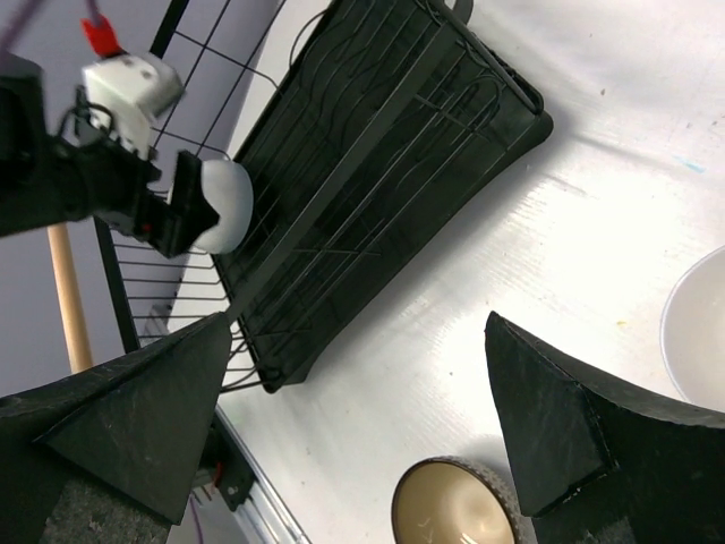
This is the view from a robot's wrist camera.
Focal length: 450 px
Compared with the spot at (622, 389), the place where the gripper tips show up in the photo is higher.
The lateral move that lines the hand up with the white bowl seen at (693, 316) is 21 centimetres to the right.
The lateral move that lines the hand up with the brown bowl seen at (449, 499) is 7 centimetres to the right.
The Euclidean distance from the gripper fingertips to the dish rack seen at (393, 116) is 15 centimetres.
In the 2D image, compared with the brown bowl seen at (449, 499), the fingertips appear higher.
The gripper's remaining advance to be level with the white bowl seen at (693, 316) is 8 centimetres.
